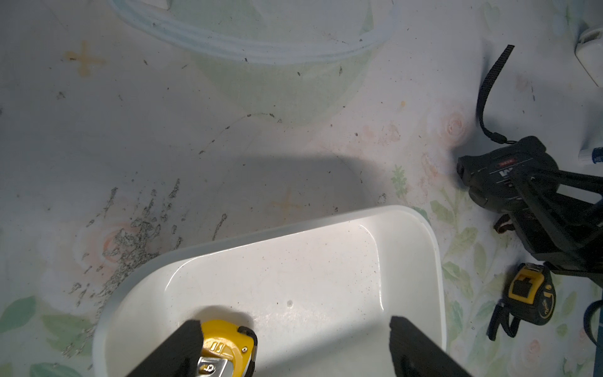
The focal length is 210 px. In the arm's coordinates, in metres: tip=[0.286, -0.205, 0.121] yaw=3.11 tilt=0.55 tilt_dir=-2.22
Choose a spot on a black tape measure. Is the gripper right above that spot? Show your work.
Black tape measure: pixel (528, 300)
Where the gripper would land: (256, 257)
Error right in the picture ≈ 0.363 m
Error up in the picture ≈ -0.080 m
Picture right, in the arm's axes = (cos(yaw), sin(yaw)) = (cos(3.11), sin(3.11)) = (-1.000, 0.032)
Picture up, in the arm's axes = (-sin(yaw), cos(yaw)) = (-0.032, -1.000)
Move = error right × picture right + error up × picture up = 0.363 × (-1.000, 0.032) + (-0.080) × (-0.032, -1.000) = (-0.360, 0.092) m
Goal = tip + move = (0.286, -0.205) + (-0.360, 0.092) = (-0.074, -0.113) m
Length of the move = √((-0.360)² + 0.092²) = 0.372 m
Lined up (within 0.02 m)? 0.372 ≥ 0.02, so no
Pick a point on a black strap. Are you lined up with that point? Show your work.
Black strap: pixel (497, 138)
Where the gripper would land: (256, 257)
Error right in the picture ≈ 0.322 m
Error up in the picture ≈ 0.125 m
Picture right, in the arm's axes = (cos(yaw), sin(yaw)) = (cos(3.11), sin(3.11)) = (-1.000, 0.032)
Picture up, in the arm's axes = (-sin(yaw), cos(yaw)) = (-0.032, -1.000)
Move = error right × picture right + error up × picture up = 0.322 × (-1.000, 0.032) + 0.125 × (-0.032, -1.000) = (-0.326, -0.115) m
Goal = tip + move = (0.286, -0.205) + (-0.326, -0.115) = (-0.040, -0.320) m
Length of the move = √((-0.326)² + (-0.115)²) = 0.346 m
Lined up (within 0.02 m)? 0.346 ≥ 0.02, so no
